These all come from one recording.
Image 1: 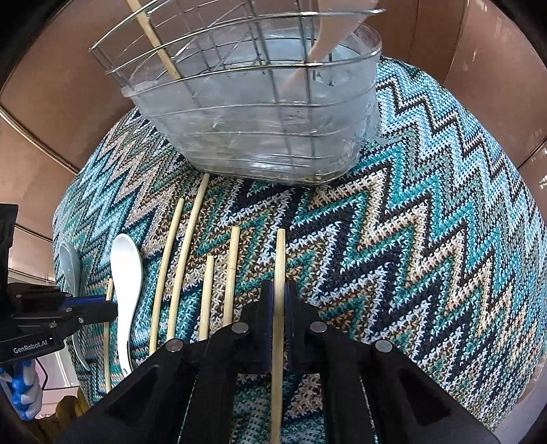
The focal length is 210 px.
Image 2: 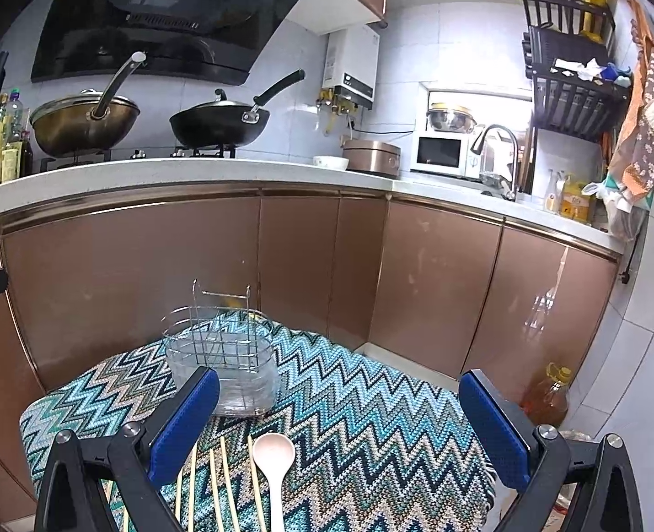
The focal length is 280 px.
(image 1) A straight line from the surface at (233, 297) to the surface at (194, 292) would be 30 millimetres long.
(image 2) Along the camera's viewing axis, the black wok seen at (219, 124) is 667 millimetres out.
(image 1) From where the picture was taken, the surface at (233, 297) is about 125 millimetres away.
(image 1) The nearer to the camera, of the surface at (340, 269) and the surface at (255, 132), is the surface at (255, 132).
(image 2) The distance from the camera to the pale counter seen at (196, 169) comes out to 471 millimetres.
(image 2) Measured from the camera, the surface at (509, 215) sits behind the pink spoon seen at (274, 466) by 523 millimetres.
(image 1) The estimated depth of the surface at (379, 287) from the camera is 115 millimetres.
